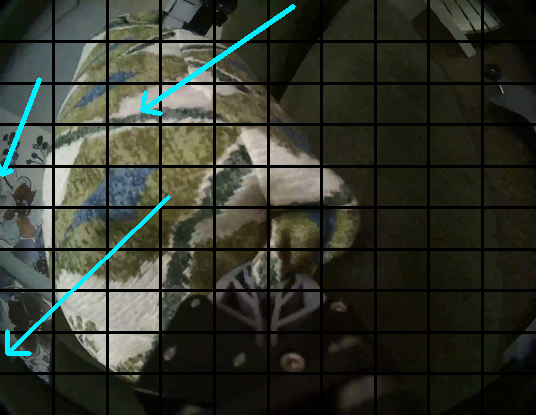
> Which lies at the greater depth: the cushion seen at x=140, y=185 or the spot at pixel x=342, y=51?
the spot at pixel x=342, y=51
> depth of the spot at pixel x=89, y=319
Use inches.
3.7 inches
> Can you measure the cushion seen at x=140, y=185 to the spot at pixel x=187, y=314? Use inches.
2.4 inches
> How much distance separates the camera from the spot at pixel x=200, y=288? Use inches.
4.1 inches
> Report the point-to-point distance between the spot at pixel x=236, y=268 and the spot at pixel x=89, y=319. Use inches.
3.6 inches
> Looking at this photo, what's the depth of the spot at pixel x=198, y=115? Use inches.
3.8 inches
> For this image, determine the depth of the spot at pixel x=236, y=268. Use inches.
4.3 inches
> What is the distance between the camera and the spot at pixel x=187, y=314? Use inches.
2.9 inches
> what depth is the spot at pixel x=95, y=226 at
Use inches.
3.4 inches
